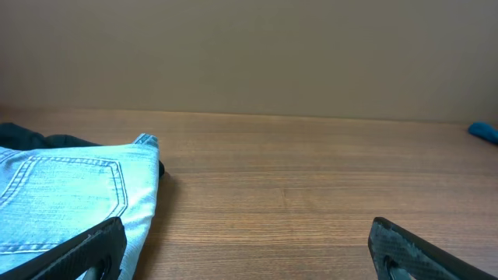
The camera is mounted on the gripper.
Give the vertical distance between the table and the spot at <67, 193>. 5.4 centimeters
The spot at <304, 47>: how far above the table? 16.5 centimeters
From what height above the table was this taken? 25.2 centimeters
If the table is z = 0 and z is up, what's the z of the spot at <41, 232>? 4.8 centimeters
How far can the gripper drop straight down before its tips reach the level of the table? 17.6 centimeters
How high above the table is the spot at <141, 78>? 7.8 centimeters
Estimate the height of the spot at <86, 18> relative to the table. 19.5 centimeters
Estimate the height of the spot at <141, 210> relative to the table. 4.2 centimeters
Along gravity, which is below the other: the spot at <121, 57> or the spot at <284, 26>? the spot at <121, 57>
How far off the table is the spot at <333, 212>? 0.0 centimeters
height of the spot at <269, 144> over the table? 0.0 centimeters
